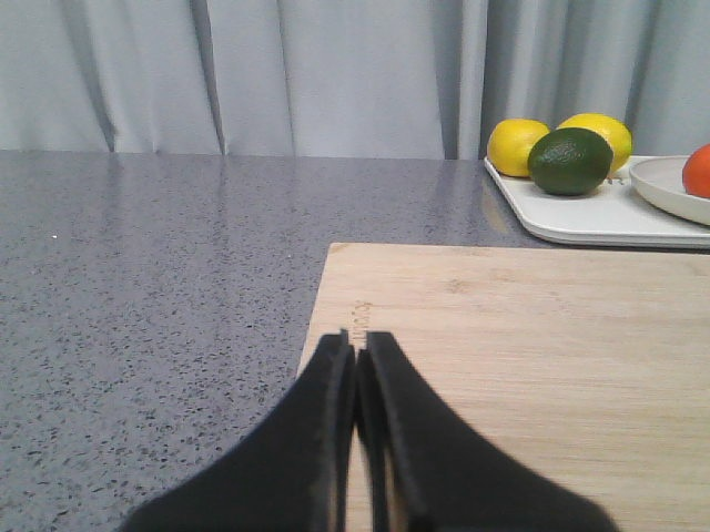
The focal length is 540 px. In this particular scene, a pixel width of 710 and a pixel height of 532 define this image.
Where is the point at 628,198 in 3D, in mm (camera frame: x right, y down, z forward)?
(264, -41, 531)

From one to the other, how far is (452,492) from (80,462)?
0.651 ft

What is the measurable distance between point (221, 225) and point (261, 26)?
0.278m

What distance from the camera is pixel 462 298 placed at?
0.310 m

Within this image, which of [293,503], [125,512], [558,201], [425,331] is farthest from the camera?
[558,201]

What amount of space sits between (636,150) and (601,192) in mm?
221

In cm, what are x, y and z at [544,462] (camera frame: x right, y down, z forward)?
(6.8, 8.0, 19.9)

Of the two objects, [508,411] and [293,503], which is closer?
[293,503]

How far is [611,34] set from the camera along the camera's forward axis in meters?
0.645

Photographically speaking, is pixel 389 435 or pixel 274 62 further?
pixel 274 62

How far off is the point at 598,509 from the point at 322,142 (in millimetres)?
651

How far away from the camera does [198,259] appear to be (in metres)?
0.395

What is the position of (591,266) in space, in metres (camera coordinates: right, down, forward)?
(0.153, 0.016, 0.354)

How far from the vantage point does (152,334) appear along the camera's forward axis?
29.9 centimetres

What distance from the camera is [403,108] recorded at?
0.666 meters

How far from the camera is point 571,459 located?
0.658ft

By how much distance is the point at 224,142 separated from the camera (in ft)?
2.249

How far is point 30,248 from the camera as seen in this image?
412 millimetres

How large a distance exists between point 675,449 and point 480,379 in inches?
2.98

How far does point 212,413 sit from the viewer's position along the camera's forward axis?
23.8 centimetres

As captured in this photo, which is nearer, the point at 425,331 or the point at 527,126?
the point at 425,331

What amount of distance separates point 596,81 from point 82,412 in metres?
0.655

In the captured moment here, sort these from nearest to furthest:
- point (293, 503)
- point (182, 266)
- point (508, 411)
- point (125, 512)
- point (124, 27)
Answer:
1. point (293, 503)
2. point (125, 512)
3. point (508, 411)
4. point (182, 266)
5. point (124, 27)
